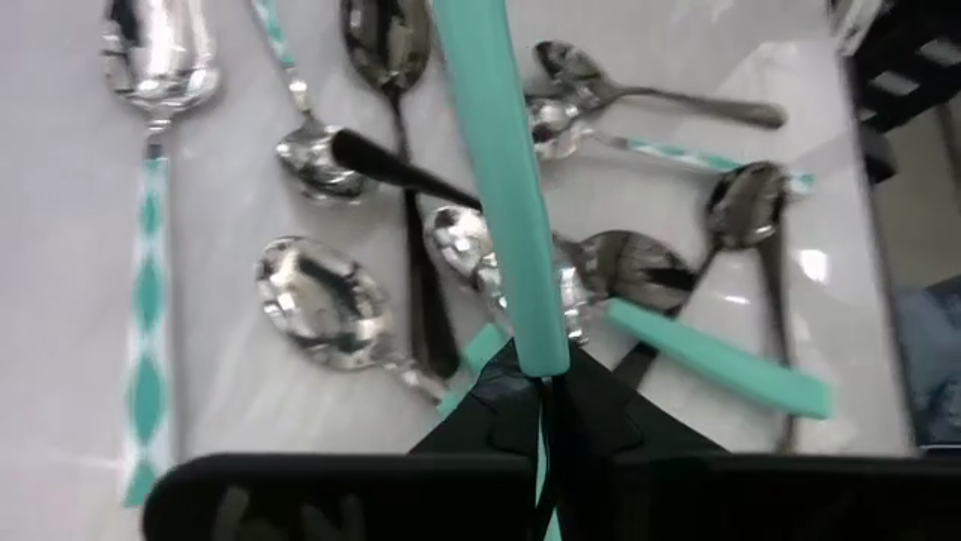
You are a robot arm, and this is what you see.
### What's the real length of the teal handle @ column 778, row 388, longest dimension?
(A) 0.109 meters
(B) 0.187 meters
(A) 0.109 meters

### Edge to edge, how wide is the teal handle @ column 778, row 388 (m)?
0.018 meters

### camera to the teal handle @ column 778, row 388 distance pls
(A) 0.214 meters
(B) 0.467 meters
(A) 0.214 meters

